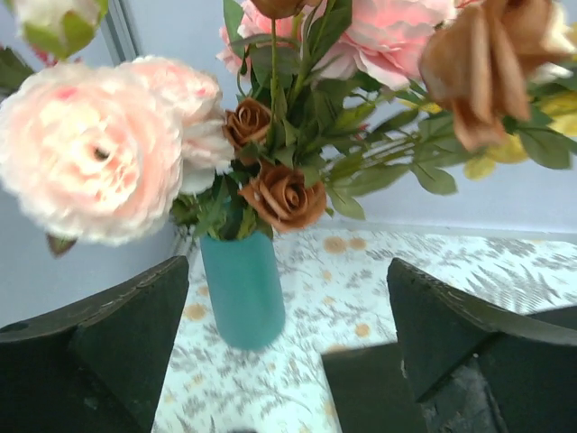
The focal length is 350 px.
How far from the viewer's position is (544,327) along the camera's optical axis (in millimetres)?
79

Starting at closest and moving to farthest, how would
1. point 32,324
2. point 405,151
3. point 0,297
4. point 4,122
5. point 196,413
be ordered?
1. point 32,324
2. point 4,122
3. point 405,151
4. point 0,297
5. point 196,413

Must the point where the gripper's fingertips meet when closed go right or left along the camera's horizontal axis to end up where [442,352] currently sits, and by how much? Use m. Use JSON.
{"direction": "right", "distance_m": 0.044}

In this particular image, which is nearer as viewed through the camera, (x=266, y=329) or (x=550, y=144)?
(x=550, y=144)

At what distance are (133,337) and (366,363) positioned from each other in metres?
0.43

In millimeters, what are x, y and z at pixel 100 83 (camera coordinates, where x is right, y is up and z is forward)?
(-75, 54, 139)

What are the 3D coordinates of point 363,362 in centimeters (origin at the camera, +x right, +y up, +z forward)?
(10.0, -19.2, 47.1)

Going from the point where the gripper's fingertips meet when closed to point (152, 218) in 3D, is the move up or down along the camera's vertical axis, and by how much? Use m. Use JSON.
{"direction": "up", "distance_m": 0.020}

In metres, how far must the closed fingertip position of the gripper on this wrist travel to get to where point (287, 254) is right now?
0.46

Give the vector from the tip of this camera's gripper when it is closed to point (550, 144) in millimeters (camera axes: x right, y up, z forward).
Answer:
(167, 67, 71)

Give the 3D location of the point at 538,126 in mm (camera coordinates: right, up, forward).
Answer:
(155, 58, 216)

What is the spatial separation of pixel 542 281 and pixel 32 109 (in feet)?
2.21

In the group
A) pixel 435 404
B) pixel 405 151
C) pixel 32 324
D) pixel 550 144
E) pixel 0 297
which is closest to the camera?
pixel 32 324

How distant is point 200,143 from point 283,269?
42.7 cm

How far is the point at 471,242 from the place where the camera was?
2.037ft

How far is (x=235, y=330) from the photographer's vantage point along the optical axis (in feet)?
1.48

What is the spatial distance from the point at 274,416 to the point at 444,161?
0.36 metres

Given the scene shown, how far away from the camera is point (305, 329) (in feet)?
1.68

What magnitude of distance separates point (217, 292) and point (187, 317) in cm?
15.7

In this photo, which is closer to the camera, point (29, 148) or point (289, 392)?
point (29, 148)

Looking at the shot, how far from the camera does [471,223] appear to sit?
2.094 ft

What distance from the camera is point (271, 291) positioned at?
1.429 ft

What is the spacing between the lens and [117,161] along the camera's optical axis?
0.13 m

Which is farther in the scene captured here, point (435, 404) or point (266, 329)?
point (266, 329)

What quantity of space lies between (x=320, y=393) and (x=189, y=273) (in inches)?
11.06

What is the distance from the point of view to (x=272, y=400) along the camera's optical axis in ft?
1.46

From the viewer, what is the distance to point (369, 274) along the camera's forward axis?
22.70 inches
